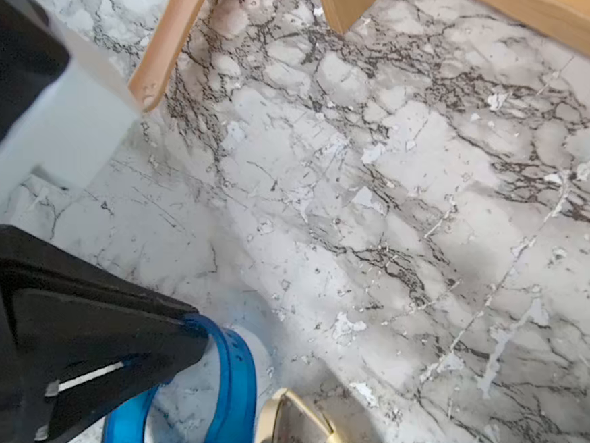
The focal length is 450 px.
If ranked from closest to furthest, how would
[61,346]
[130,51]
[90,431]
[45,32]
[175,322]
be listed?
[45,32], [61,346], [175,322], [90,431], [130,51]

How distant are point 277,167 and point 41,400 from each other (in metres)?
0.145

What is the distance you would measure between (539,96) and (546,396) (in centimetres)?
13.3

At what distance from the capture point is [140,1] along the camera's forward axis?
1.131 feet

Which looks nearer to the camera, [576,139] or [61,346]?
[61,346]

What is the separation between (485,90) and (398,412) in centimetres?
15.2

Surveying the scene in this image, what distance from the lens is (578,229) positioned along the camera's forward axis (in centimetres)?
17.6

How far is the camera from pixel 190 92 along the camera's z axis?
0.293 metres

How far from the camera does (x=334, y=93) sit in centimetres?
25.5

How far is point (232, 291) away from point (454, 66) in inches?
6.12

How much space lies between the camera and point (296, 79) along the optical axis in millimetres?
269

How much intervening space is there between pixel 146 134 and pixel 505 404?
0.239m

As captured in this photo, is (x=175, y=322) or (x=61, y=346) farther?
(x=175, y=322)

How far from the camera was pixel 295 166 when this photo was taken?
0.800ft

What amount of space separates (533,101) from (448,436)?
152 millimetres

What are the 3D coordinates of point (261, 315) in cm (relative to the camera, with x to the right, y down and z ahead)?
(-1.4, 4.1, 21.6)

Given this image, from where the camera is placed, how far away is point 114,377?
0.165m

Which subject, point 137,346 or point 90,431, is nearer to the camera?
point 137,346

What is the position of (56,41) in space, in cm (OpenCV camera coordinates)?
(-4.8, -3.4, 11.0)

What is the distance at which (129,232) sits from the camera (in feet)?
0.871

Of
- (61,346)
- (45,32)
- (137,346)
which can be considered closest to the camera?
(45,32)

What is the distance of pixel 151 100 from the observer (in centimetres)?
26.8

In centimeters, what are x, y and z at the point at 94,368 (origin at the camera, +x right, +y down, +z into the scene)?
(-6.1, 4.4, 15.5)
